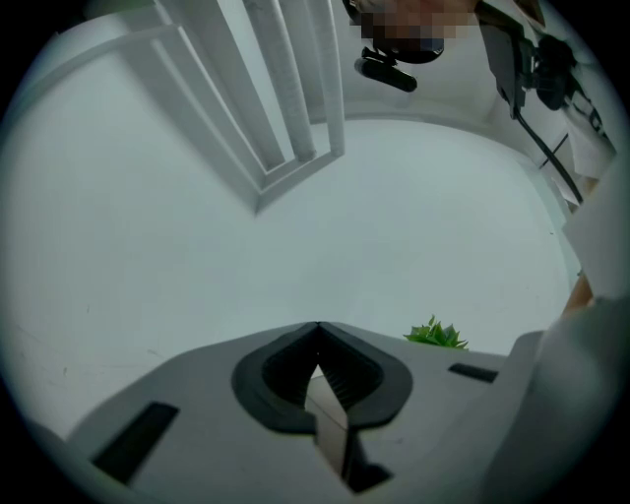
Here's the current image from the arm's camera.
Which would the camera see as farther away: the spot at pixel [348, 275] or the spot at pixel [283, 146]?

the spot at pixel [283, 146]

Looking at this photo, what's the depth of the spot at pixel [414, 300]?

about 50.0 cm

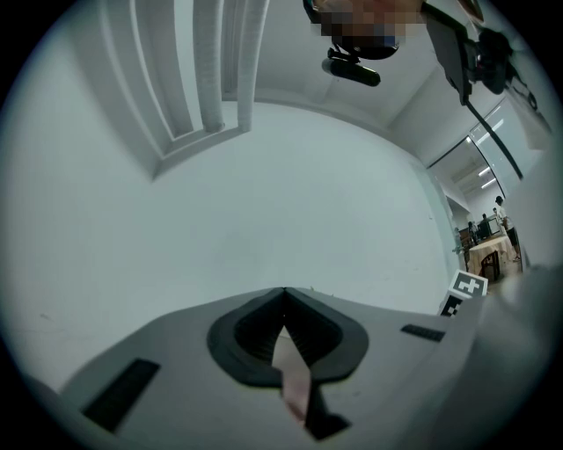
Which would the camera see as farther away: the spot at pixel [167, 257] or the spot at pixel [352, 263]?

the spot at pixel [352, 263]

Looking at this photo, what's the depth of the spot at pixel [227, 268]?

about 48.6 cm

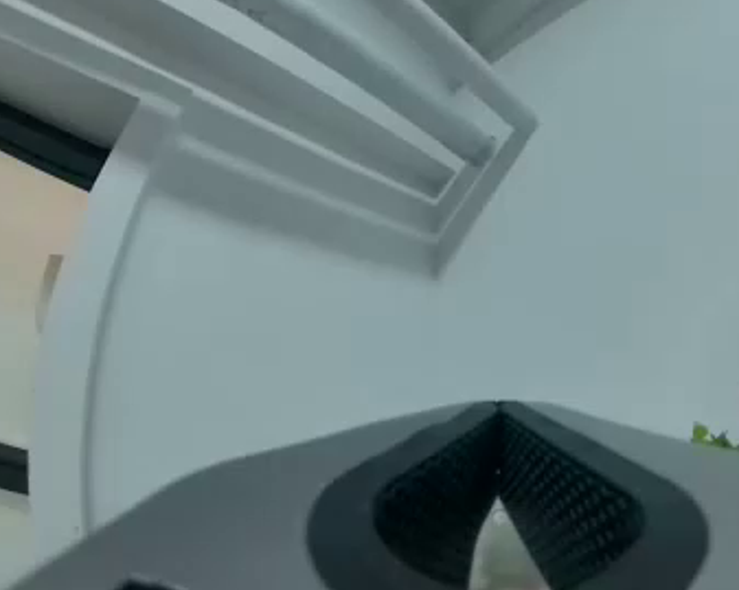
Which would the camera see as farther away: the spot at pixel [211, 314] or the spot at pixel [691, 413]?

the spot at pixel [211, 314]

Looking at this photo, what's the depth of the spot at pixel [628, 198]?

about 61.2 cm

